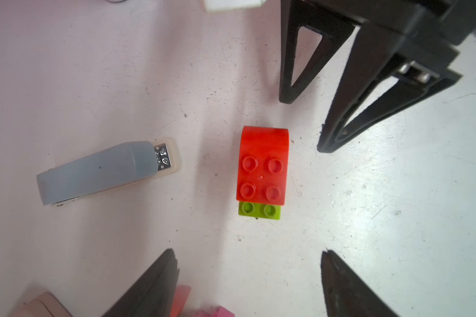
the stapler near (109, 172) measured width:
3 centimetres
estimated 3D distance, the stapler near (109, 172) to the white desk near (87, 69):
16 centimetres
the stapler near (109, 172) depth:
18 centimetres
